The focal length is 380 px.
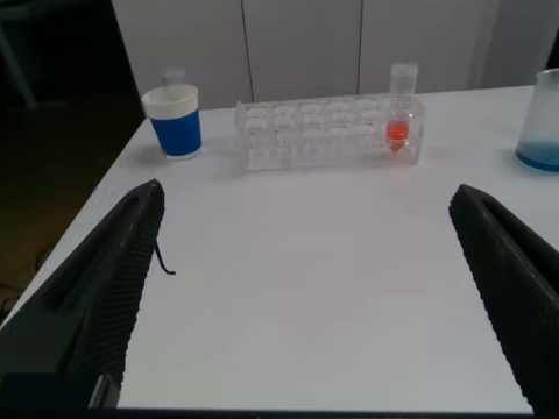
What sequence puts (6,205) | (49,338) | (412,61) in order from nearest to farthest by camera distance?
(49,338) < (412,61) < (6,205)

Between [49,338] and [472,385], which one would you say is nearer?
[49,338]

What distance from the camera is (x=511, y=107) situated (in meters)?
0.620

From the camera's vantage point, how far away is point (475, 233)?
0.351ft

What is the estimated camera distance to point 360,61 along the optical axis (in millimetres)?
1342

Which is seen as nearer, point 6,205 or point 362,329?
point 362,329

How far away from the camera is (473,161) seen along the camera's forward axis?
49.6cm

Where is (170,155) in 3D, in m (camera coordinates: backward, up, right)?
(-0.550, 0.080, -0.160)

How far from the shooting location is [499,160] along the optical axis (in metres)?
0.494

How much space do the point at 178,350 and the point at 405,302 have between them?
0.642ft

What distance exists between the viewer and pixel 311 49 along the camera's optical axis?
4.285 ft

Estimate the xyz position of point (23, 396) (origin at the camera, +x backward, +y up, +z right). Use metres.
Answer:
(-0.057, -0.029, -0.040)

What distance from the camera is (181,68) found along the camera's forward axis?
1.274m

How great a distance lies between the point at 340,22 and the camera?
4.121 ft

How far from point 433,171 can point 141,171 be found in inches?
15.68

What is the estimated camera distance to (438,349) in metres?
0.290

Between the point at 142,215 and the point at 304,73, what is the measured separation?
135.4cm

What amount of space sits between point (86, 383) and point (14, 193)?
243.6 cm

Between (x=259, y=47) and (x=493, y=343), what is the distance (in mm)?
1222

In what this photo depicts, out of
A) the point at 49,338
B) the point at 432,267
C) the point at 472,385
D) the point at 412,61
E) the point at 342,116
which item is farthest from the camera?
the point at 412,61

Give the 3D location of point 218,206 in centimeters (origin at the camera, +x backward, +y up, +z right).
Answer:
(-45.6, 0.4, -7.4)

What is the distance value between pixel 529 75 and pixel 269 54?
0.859m

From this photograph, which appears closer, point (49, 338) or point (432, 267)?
point (49, 338)
